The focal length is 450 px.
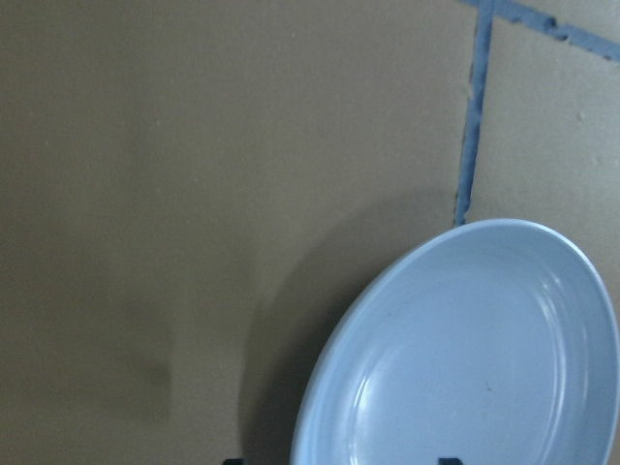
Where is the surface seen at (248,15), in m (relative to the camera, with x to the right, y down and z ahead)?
(-0.023, -0.083, 0.170)

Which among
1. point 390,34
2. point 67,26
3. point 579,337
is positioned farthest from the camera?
point 579,337

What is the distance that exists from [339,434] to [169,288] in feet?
0.317

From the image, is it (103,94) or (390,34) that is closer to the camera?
(103,94)

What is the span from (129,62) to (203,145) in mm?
37

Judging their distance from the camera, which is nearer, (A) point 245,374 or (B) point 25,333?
(B) point 25,333

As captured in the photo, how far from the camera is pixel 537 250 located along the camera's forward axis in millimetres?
223

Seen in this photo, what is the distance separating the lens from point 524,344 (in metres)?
0.245

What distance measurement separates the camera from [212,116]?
0.550 ft

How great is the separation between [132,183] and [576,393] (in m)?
0.263

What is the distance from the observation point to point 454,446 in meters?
0.230

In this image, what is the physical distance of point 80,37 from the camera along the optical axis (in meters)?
0.147

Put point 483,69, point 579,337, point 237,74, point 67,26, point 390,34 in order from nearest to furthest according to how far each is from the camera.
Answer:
point 67,26
point 237,74
point 390,34
point 483,69
point 579,337

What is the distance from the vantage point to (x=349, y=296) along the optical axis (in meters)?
0.200

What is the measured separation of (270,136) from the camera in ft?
0.585

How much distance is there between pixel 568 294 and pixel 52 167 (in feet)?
0.812

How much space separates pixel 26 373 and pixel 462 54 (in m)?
0.223

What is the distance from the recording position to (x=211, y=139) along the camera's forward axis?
0.168 meters

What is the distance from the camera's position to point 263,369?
18.5cm

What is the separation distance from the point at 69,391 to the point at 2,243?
5.5cm

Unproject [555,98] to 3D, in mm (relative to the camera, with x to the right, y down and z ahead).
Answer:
(133, -74, 245)

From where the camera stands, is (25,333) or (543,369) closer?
(25,333)

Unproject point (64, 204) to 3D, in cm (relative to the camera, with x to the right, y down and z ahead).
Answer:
(-8.2, -1.0, 15.0)
